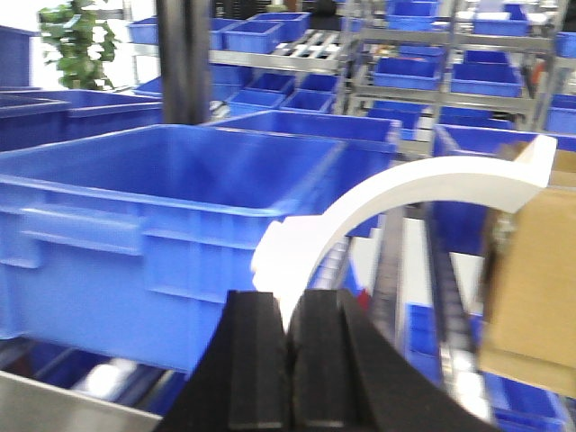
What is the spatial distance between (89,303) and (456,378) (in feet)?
1.125

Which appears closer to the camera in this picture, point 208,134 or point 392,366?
point 392,366

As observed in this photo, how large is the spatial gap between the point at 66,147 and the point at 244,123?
46.8 centimetres

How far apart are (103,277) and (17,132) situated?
455mm

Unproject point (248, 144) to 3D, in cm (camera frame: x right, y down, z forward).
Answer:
(-7.7, -10.2, 75.9)

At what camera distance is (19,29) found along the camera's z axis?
43.86 inches

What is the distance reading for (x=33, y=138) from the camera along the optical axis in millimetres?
744

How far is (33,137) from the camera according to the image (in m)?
0.743

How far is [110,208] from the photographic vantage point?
0.364 meters

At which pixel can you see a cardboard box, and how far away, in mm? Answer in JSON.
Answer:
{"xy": [531, 298], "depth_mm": 387}

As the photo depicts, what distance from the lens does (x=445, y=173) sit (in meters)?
0.220

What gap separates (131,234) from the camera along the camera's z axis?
358 millimetres

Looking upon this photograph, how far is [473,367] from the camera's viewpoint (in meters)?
0.428

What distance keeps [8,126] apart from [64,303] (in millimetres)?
418

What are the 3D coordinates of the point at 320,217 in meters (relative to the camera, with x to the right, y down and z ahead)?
(0.011, 0.005, 0.179)

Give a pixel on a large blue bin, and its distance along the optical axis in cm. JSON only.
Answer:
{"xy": [136, 207], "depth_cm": 35.9}

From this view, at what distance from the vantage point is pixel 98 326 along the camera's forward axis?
16.33 inches

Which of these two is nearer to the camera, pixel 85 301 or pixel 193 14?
pixel 85 301

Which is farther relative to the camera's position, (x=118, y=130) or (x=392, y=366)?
(x=118, y=130)
